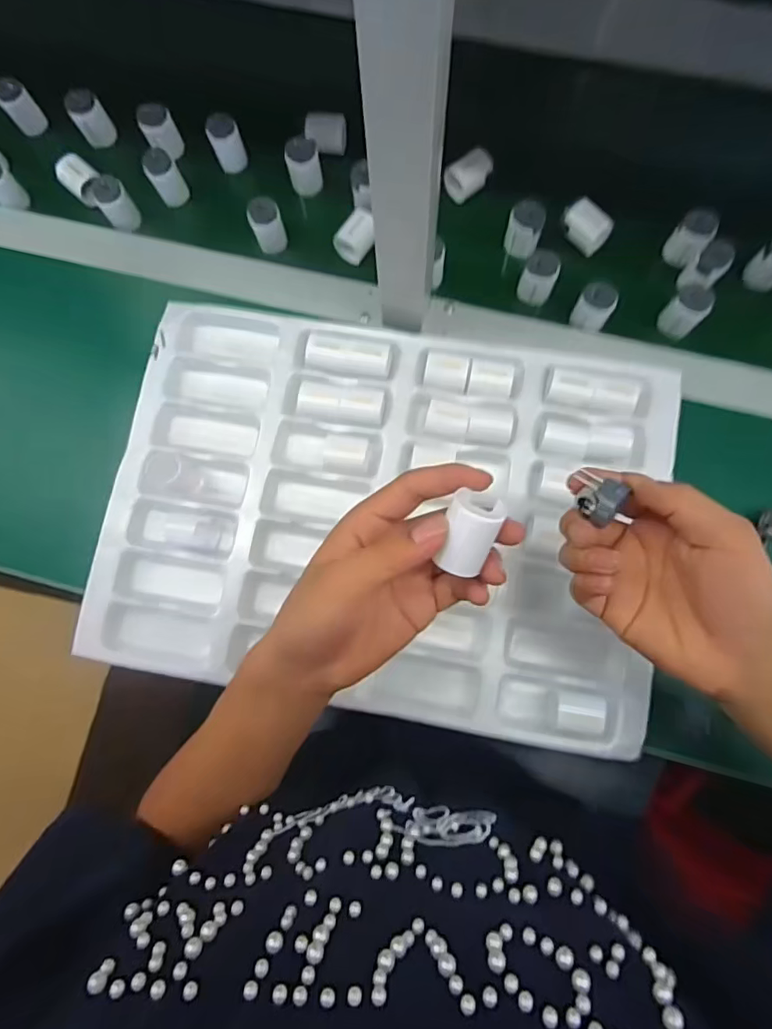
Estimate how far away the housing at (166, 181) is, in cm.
52.0
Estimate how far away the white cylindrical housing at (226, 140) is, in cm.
51.6
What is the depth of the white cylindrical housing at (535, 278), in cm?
48.3
